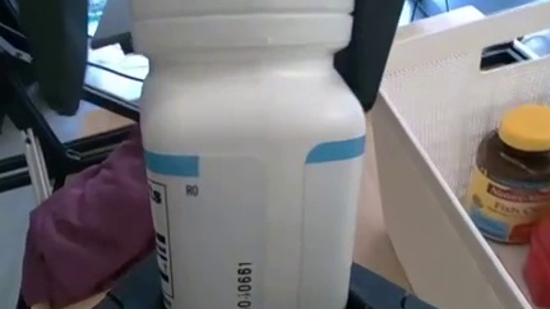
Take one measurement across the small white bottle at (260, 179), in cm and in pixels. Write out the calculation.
True span ≈ 3.7 cm
Endpoints: (151, 187), (360, 173)
Span in the image = √((360 − 151)² + (187 − 173)²) = 209 px
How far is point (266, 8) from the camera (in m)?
0.064
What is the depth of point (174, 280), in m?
0.076
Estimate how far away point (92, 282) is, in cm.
52.6
